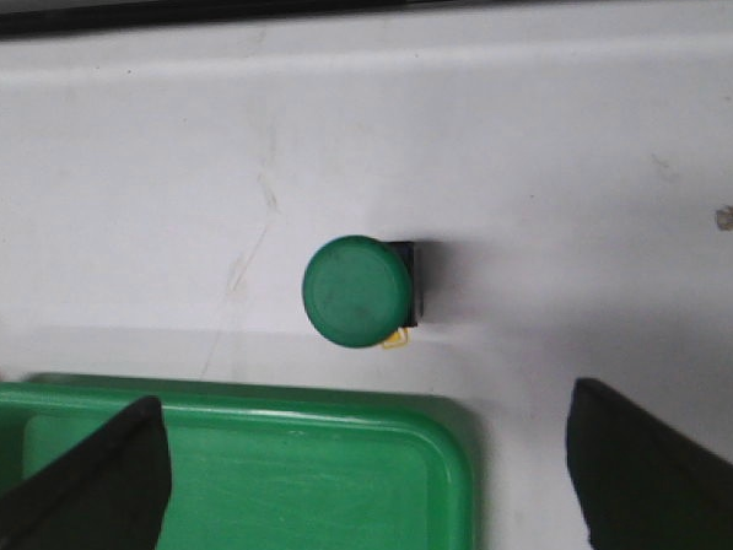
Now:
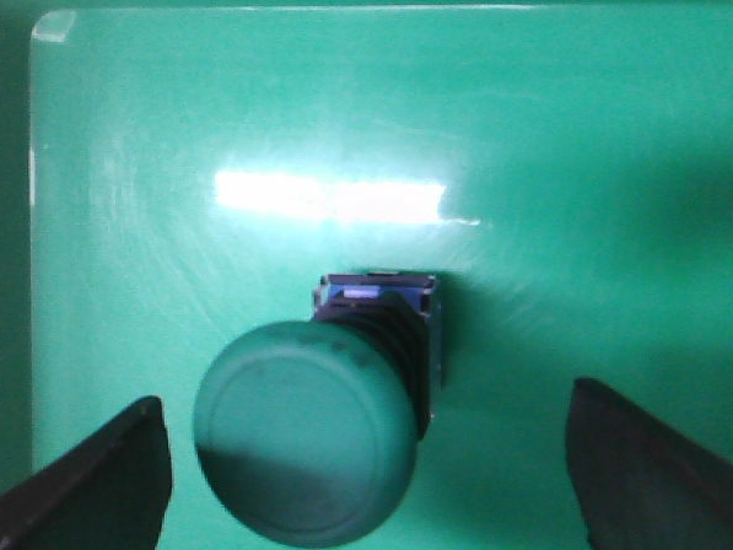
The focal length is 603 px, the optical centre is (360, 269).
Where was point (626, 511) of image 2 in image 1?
on the gripper
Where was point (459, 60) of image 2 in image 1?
[260, 448]
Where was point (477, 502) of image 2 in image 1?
out of view
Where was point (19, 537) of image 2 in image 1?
on the gripper
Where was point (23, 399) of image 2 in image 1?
out of view
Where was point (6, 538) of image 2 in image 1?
on the gripper
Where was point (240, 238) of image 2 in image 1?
hidden
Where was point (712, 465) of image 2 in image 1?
on the gripper
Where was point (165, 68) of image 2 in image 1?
hidden
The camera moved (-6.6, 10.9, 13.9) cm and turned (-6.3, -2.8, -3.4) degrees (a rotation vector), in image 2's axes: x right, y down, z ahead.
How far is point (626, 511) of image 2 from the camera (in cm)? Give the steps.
In image 1: it moves with the camera, so can't triangulate
Depth by eye: about 9.5 cm
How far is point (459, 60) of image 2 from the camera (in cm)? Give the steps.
In image 1: (260, 448)
Lens distortion: small
With the camera's turn undone = (260, 448) rotated by (6.3, 2.8, 3.4) degrees = (284, 372)
Disparity in y = 372 - 60 = 312 px
Pixels from centre = 372 - 269 = 103 px
Depth = (focal length * move down - pixels from centre * move ahead) / disparity = (603 * 10.9 - 103 * 13.9) / 312 = (6572.7 - 1431.7) / 312 = 5141 / 312 = 16.5 cm
